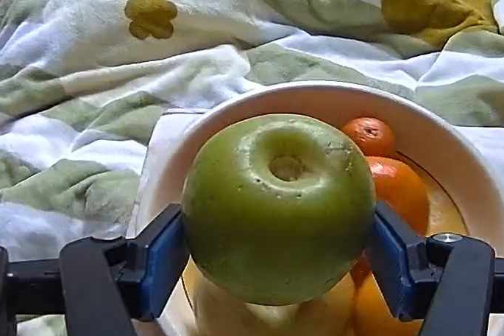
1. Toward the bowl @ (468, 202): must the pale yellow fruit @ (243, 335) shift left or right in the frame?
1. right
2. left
1
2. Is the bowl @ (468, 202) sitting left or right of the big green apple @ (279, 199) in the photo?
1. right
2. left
1
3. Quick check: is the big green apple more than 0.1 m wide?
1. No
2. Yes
1
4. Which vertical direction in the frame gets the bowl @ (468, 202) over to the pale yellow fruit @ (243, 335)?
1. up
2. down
2
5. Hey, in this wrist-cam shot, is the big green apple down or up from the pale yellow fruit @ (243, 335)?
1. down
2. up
2
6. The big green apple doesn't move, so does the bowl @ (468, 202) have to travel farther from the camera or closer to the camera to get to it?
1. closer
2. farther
1
